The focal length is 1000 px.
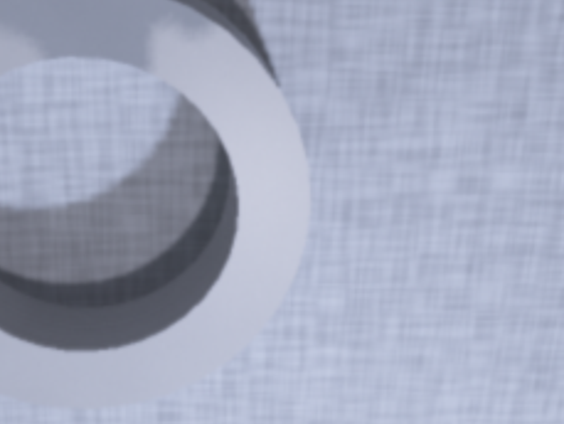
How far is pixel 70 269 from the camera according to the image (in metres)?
0.267

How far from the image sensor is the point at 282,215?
243mm

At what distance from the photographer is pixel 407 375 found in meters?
0.294

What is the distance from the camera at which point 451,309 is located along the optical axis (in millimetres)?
288

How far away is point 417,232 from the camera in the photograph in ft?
0.910
